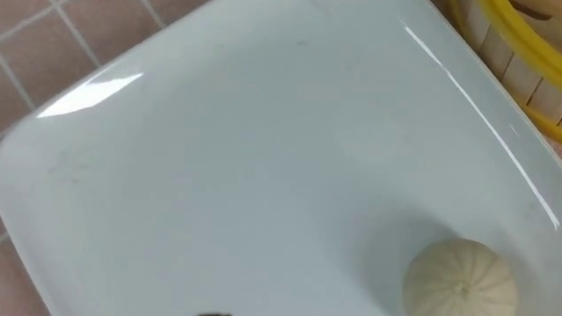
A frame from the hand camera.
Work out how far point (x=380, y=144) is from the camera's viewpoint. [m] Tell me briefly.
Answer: Point (x=380, y=144) is at a depth of 0.421 meters.
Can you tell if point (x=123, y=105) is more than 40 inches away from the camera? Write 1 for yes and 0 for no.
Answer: 0
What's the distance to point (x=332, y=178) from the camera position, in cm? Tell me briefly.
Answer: The range from the camera to point (x=332, y=178) is 41.8 centimeters.
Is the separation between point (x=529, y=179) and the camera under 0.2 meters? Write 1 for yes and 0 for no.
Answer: 0
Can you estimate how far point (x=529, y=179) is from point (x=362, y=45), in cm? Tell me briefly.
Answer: From point (x=362, y=45) to point (x=529, y=179) it is 11.7 centimeters.
